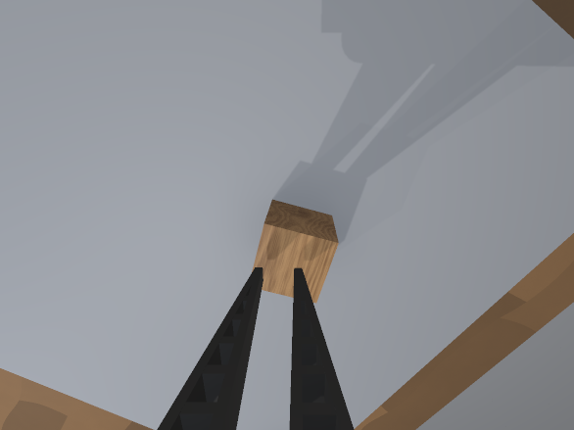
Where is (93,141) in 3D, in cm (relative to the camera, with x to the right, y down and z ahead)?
(-11.9, -4.5, 18.5)

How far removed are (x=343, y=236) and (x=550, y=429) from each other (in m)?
1.640

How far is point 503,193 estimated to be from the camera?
0.181 m

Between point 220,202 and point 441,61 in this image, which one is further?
point 220,202

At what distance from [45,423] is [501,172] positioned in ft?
1.477

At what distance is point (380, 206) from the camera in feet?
0.619

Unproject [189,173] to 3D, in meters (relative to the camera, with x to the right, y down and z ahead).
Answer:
(-0.062, -0.026, 0.189)

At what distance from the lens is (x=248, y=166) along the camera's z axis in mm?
185

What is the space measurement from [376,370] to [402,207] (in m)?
0.147

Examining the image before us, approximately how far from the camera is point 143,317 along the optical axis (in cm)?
23.4

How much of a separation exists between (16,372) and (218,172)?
27.0 cm

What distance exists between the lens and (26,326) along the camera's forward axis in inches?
9.59

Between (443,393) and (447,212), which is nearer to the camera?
(447,212)

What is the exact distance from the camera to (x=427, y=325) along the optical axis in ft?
0.725

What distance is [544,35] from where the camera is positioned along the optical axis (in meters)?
0.150

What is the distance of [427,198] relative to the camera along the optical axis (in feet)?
0.607

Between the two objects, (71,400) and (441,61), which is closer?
(441,61)

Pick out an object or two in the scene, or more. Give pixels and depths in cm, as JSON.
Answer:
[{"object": "cube", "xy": [295, 248], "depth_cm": 15.7}]
